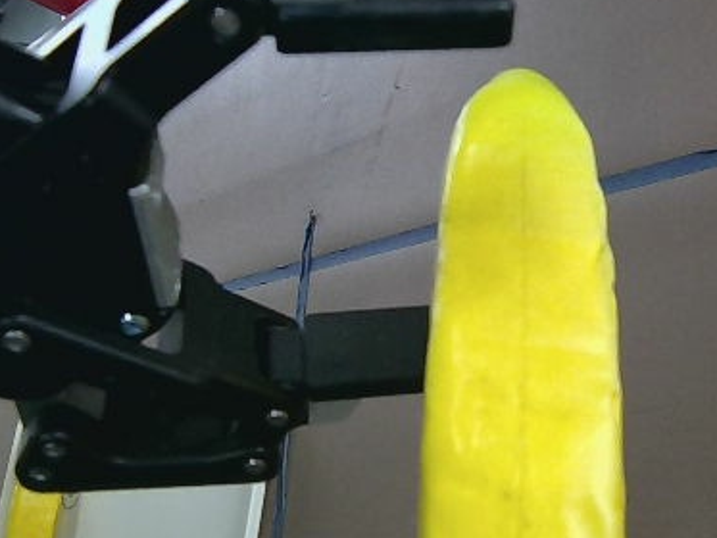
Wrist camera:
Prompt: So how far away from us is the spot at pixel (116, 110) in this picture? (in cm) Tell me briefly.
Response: Somewhere near 14.9 centimeters.

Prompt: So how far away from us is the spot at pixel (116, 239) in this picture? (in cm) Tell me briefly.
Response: Somewhere near 16.6 centimeters.

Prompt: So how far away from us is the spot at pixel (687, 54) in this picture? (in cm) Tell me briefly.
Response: Somewhere near 42.2 centimeters.

